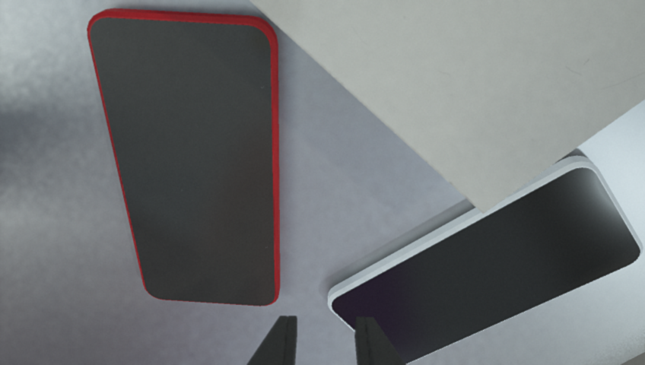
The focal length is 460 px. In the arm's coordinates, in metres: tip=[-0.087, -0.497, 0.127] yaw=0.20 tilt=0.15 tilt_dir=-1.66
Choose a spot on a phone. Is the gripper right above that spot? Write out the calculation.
Phone: at (195, 148)
Going straight down, the gripper lands at: (335, 142)
Gap right in the picture ≈ -0.059 m
Gap up in the picture ≈ -0.001 m
Picture right, in the arm's axes = (cos(yaw), sin(yaw)) = (cos(0.20), sin(0.20)) = (0.980, 0.199)
Picture up, in the arm's axes = (-sin(yaw), cos(yaw)) = (-0.199, 0.980)
Move = gap right * picture right + gap up * picture up = -0.059 * (0.980, 0.199) + (-0.001) * (-0.199, 0.980) = (-0.058, -0.013) m
Target = tip + move = (-0.087, -0.497) + (-0.058, -0.013) = (-0.145, -0.510) m
Length of the move = sqrt((-0.058)^2 + (-0.013)^2) = 0.059 m
Lined up (within 0.02 m)? 0.059 >= 0.02, so no
